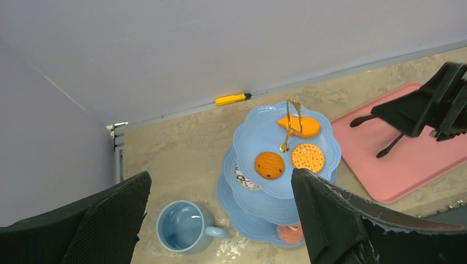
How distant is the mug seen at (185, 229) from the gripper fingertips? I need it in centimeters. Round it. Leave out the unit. 40
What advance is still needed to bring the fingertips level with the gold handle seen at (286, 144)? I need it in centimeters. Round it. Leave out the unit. 14
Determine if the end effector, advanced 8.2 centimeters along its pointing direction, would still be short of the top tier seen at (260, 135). yes
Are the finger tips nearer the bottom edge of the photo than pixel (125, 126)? yes
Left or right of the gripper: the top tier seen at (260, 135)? right
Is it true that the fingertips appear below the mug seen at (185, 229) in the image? no
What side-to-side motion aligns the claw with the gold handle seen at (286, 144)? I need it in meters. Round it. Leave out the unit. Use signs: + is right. +0.08
